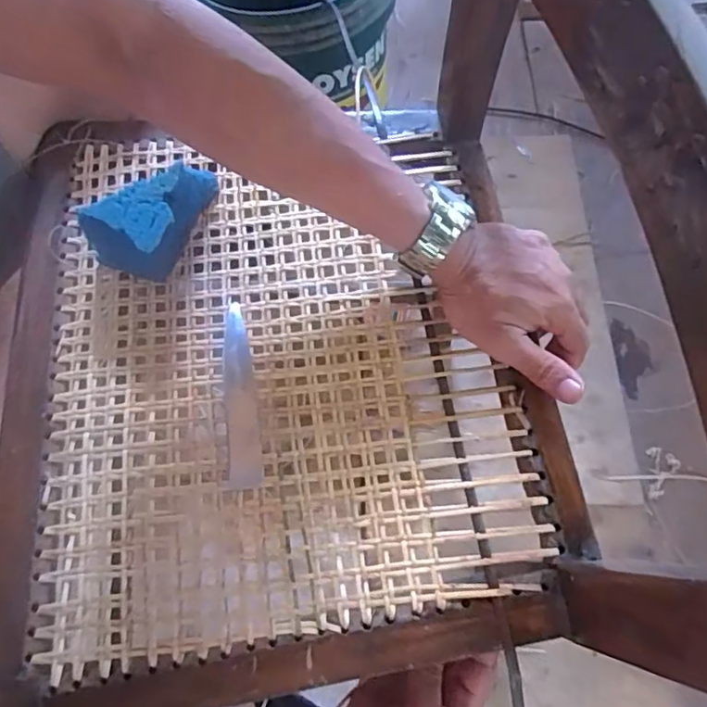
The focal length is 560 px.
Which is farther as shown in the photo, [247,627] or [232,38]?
[247,627]

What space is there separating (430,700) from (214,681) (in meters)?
0.137

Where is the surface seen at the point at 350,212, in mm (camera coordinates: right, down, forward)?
(-2, -94, 376)

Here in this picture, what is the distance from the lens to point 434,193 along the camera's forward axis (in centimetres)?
37.9

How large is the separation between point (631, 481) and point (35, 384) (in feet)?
2.431

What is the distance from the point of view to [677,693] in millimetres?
682

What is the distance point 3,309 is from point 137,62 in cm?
52.0

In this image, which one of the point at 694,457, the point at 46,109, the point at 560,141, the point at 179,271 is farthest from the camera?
the point at 560,141

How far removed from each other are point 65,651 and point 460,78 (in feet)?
1.618

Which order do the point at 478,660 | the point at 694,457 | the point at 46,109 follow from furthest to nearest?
the point at 694,457 > the point at 46,109 > the point at 478,660

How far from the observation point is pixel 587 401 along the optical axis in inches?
33.35

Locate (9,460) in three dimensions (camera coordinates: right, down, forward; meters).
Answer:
(-0.245, 0.076, 0.400)

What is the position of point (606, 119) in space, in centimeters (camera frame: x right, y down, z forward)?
(12.4, -11.4, 27.5)

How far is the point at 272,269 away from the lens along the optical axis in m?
0.446

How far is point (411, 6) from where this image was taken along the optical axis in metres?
1.233

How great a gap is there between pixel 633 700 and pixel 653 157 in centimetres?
69.9

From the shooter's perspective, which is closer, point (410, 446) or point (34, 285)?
point (410, 446)

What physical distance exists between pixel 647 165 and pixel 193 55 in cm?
24.3

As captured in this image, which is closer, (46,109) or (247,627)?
(247,627)

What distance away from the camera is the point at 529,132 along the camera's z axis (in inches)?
40.82

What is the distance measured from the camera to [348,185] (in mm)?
362

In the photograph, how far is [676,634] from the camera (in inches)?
9.38

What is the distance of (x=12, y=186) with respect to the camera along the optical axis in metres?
0.510
